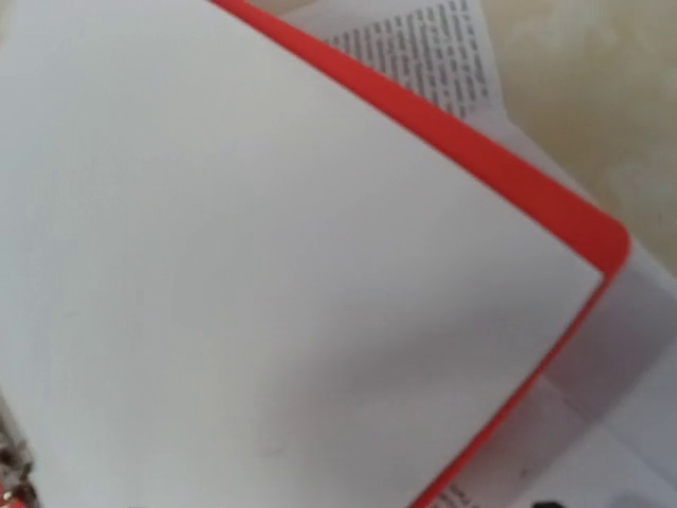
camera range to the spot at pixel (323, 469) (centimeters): 14.2
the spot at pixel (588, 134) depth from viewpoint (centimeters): 15.9
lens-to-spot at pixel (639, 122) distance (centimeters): 15.2
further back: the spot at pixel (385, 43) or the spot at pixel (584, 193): spot at pixel (385, 43)
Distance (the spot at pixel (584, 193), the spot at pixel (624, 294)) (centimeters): 3.3
